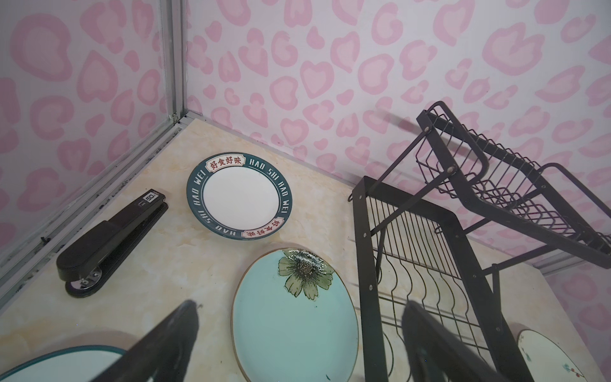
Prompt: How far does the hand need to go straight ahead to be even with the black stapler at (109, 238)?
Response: approximately 151 mm

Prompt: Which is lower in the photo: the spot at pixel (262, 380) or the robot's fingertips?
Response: the spot at pixel (262, 380)

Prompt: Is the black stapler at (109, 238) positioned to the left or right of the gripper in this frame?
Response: left

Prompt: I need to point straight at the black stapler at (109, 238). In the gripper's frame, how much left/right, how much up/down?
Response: 229 mm left, then 78 mm down

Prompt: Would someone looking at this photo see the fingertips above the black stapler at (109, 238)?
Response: no

